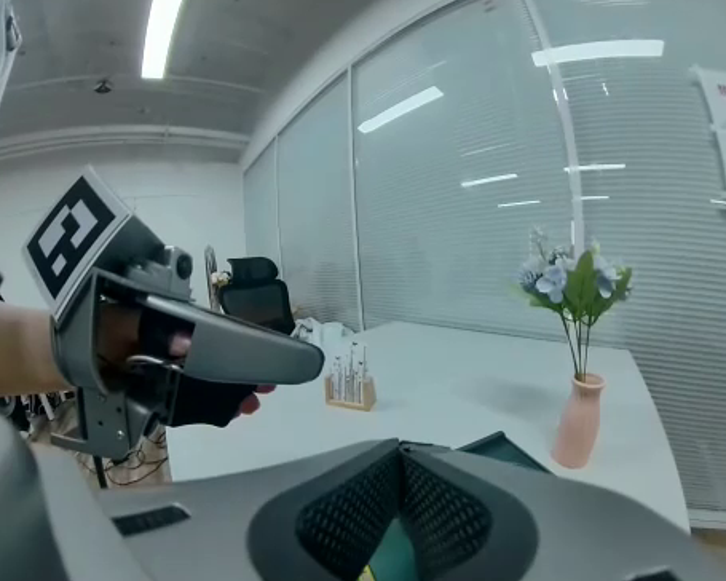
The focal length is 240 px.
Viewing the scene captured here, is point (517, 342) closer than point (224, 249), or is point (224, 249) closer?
point (517, 342)

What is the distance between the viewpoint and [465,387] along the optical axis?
0.48 meters

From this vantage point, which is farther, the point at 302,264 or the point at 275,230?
the point at 275,230

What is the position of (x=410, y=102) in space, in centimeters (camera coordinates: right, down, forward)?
(21.4, -95.9, 105.2)

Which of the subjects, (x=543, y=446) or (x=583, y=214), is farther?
(x=583, y=214)

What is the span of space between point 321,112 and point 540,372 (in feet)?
6.88

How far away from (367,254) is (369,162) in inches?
21.03

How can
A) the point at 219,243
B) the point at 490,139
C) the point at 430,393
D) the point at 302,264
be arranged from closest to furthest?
the point at 430,393, the point at 490,139, the point at 302,264, the point at 219,243

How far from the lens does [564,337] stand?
653 mm

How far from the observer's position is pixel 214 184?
3.06m

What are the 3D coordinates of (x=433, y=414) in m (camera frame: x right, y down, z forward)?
(0.130, 0.234, 0.402)

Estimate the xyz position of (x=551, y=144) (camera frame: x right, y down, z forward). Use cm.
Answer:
(63.4, -53.6, 62.7)

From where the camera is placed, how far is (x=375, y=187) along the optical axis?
128.9cm

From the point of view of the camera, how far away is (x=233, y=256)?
10.393 ft

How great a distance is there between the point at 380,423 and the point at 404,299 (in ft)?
2.82

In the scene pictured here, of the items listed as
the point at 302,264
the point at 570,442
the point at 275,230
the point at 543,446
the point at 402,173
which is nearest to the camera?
the point at 570,442

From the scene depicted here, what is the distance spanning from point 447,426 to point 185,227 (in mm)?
3679

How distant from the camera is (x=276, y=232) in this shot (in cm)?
236.6

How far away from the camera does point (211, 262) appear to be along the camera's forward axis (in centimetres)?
272.9

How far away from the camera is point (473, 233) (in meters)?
0.90

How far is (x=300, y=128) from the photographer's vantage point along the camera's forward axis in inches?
74.33

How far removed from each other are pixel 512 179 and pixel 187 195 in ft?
12.14

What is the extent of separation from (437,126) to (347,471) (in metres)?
1.25
